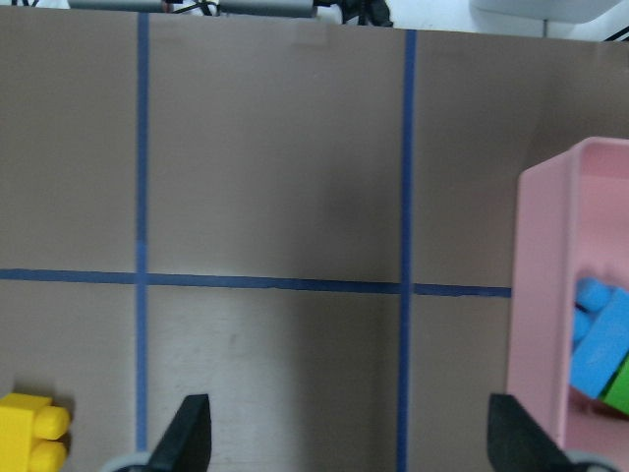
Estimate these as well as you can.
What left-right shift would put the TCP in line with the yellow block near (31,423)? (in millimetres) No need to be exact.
253 mm to the left
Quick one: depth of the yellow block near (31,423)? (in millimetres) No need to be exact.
381 mm
